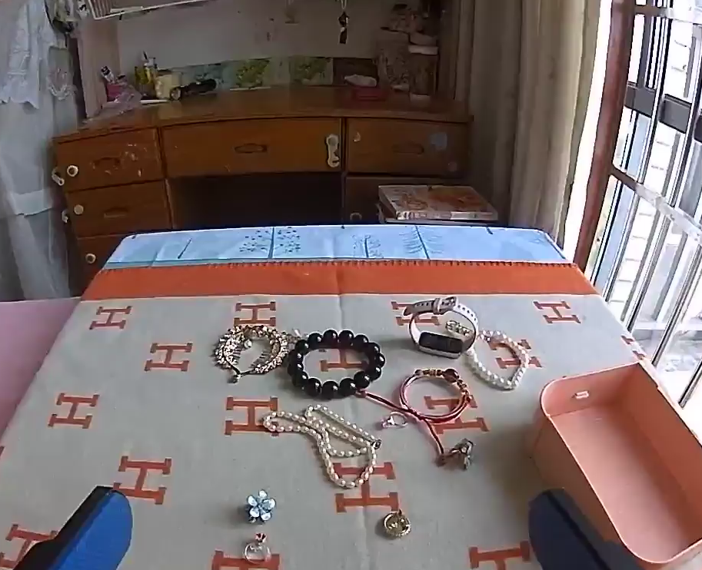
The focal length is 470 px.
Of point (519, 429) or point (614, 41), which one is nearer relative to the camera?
point (519, 429)

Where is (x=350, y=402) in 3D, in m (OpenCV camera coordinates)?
(0.000, 0.108, 0.426)

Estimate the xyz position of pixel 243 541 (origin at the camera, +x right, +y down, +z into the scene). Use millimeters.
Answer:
(-78, 183, 298)

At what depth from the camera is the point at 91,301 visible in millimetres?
558

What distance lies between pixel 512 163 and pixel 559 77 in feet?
1.142

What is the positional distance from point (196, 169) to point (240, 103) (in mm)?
309

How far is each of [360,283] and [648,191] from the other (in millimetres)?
805

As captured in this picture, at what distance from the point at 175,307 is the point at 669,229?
1075 mm

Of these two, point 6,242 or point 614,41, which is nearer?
point 614,41

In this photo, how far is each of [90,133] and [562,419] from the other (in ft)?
4.821

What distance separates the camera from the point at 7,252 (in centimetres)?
128.0

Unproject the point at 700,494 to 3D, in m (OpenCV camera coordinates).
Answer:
(0.333, 0.181, 0.319)

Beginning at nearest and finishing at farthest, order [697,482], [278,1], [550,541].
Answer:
[550,541] → [697,482] → [278,1]

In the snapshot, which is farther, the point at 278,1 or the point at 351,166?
the point at 278,1

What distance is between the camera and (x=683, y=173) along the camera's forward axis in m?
0.832

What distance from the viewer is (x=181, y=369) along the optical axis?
0.457 m

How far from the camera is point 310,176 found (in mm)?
1483

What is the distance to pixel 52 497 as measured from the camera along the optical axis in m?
0.309

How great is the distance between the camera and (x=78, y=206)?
136.6cm

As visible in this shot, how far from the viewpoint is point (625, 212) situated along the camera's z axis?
3.703 ft

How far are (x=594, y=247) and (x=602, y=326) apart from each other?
31.08 inches

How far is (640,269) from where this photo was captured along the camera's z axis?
3.668 feet

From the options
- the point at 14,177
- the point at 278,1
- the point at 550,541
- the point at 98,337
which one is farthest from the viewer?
the point at 278,1
